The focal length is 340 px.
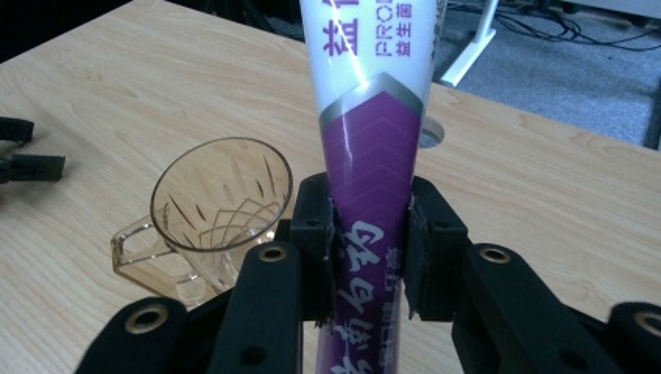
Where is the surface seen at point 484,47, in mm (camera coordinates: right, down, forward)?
(684, -617, 1495)

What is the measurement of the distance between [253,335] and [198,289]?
8.44 inches

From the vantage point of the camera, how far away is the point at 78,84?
0.433 metres

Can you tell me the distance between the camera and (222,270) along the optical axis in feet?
0.584

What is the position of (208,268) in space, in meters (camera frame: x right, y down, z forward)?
(-0.064, 0.043, 0.179)

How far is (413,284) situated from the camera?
8.5 centimetres

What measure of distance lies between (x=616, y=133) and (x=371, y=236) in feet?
4.807

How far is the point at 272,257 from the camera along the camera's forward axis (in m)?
0.074

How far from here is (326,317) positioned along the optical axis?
83 mm

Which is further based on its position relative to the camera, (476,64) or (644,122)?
(476,64)

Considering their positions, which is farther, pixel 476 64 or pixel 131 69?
pixel 476 64

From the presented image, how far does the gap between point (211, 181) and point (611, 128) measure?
144.0cm

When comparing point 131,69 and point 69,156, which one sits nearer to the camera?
point 69,156

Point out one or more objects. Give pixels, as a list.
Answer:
- clear amber glass mug (217, 211)

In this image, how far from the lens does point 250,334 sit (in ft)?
0.171

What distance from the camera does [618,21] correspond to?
1.607m

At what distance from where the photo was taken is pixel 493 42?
1547mm

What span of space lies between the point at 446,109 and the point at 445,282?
12.85 inches
